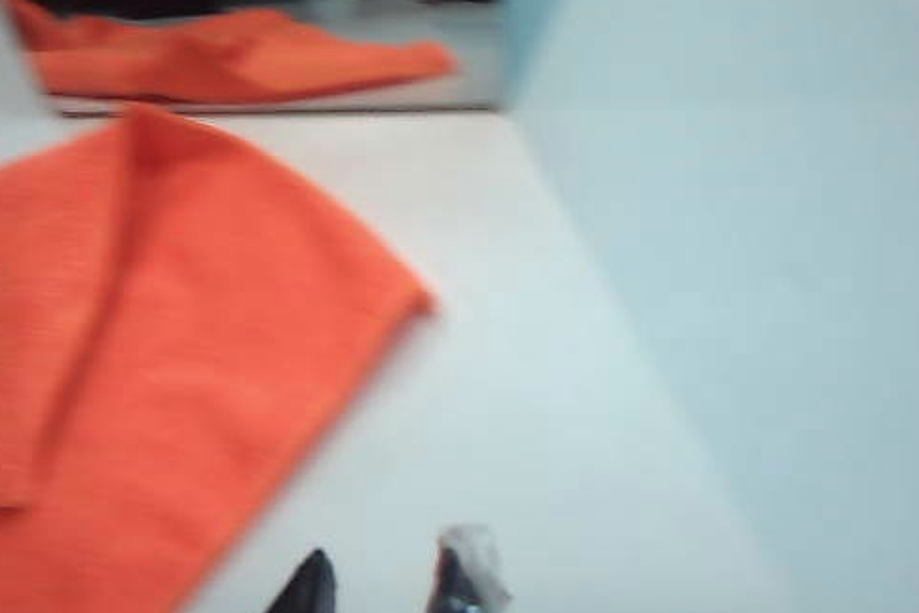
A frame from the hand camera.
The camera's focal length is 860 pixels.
What's the distance from my viewpoint to the cloth at <112, 331> in meters? Round it. Just the number.
0.32
Should the jaws be shifted right to match up with the cloth at <112, 331>? (Y/N)
N.
